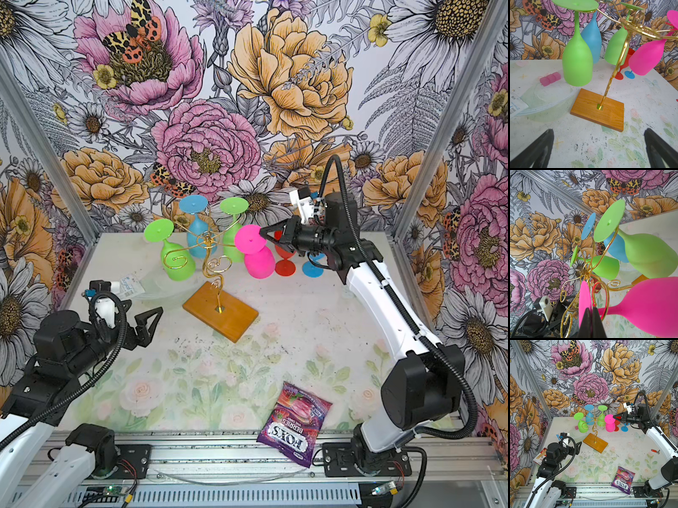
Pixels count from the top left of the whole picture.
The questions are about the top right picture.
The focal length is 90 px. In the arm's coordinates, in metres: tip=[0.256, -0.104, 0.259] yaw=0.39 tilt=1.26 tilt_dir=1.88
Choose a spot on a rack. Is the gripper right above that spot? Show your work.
Rack: at (624, 47)
Spot straight below the gripper: (577, 165)
Gap right in the image ~ 0.060 m
Gap up in the image ~ 0.184 m
Image right, in the arm's axes = (cos(yaw), sin(yaw)) = (cos(0.39), sin(0.39)) = (0.925, 0.380)
Image up, in the arm's axes = (-sin(yaw), cos(yaw)) = (-0.380, 0.925)
Move = gap right * image right + gap up * image up = 0.060 * (0.925, 0.380) + 0.184 * (-0.380, 0.925) = (-0.014, 0.193) m
Goal = tip + move = (0.256, -0.104) + (-0.014, 0.193) = (0.242, 0.089) m
Length of the move = sqrt((-0.014)**2 + 0.193**2) = 0.194 m
Lined up (within 0.02 m)? 0.194 >= 0.02, so no
